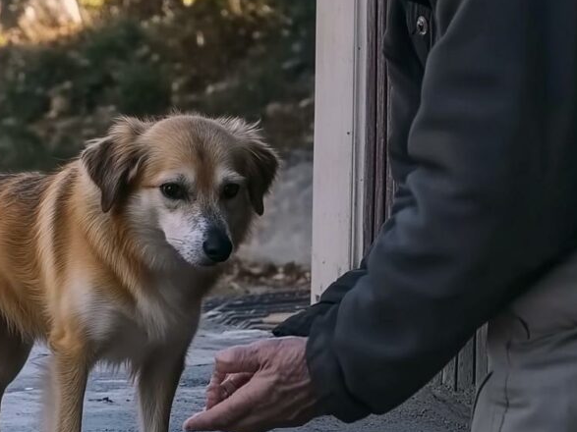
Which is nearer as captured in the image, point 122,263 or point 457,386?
point 122,263

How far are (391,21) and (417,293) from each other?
0.68 meters

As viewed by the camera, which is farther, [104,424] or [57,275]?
[104,424]

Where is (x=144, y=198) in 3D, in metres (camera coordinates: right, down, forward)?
(-0.41, -0.05, 4.18)

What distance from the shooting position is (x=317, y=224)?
19.0 ft

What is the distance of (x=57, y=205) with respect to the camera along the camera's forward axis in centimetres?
438

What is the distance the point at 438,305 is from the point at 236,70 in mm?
11648

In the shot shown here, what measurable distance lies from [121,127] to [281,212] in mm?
6935

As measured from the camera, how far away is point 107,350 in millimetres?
4213

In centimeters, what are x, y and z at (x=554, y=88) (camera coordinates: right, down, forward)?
(31, -15, 176)

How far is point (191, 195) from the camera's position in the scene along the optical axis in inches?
162

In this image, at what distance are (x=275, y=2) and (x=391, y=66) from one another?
11.0 metres

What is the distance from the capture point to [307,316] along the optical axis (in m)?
2.28

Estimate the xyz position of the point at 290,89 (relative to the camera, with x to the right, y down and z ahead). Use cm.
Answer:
(2, -110, 1299)

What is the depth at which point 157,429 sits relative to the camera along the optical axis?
4360 mm

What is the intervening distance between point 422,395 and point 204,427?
3.30m

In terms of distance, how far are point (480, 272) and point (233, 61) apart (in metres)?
11.8

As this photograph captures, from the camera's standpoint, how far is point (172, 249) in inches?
164

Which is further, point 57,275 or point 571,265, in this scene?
point 57,275

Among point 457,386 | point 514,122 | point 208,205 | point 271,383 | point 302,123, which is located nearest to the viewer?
point 514,122

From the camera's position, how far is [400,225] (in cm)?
191

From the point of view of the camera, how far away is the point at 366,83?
17.9ft

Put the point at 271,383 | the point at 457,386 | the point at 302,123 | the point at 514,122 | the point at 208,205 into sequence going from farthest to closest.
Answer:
the point at 302,123 > the point at 457,386 > the point at 208,205 > the point at 271,383 > the point at 514,122
